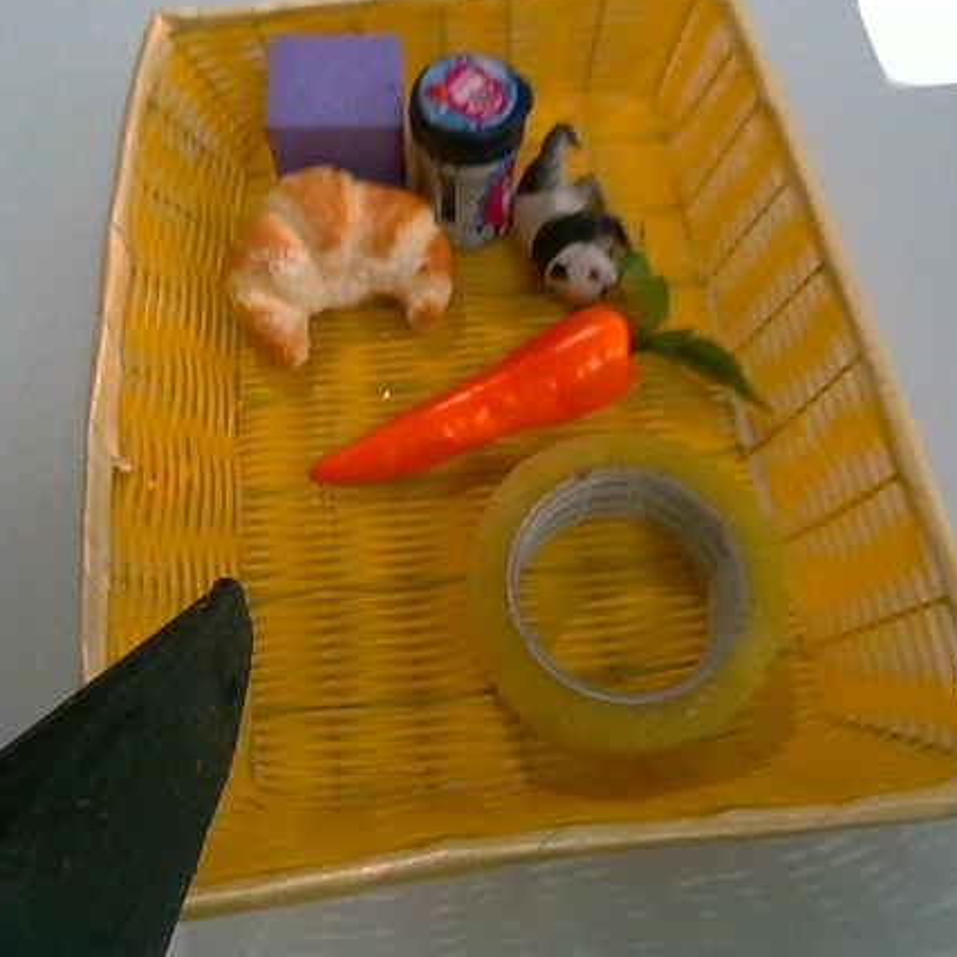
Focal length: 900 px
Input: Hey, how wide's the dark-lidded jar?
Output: 1.6 inches.
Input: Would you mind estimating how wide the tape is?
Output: 4.2 inches.
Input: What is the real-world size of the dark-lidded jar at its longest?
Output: 2.9 inches.
